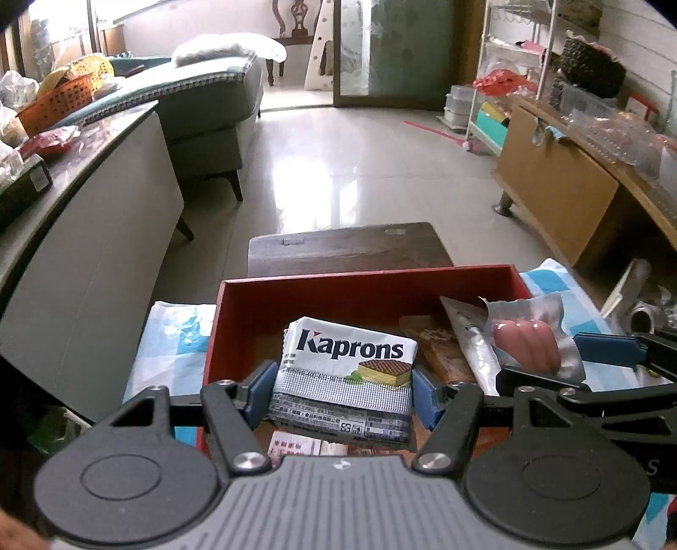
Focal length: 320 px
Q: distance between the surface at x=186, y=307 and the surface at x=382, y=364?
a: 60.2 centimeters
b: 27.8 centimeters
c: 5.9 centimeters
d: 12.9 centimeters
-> b: 27.8 centimeters
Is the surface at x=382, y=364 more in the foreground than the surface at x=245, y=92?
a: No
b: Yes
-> b: Yes
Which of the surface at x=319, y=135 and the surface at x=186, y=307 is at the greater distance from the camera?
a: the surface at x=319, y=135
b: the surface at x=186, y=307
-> a: the surface at x=319, y=135
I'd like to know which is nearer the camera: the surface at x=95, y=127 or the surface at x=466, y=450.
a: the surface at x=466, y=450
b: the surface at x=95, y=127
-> a: the surface at x=466, y=450
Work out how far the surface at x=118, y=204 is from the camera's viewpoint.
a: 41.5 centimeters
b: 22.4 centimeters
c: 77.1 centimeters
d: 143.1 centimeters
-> a: 41.5 centimeters
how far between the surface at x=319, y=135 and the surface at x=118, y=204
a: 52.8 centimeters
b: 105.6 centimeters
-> b: 105.6 centimeters
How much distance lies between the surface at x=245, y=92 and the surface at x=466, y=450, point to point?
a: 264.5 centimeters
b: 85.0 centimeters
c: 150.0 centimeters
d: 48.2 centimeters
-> b: 85.0 centimeters
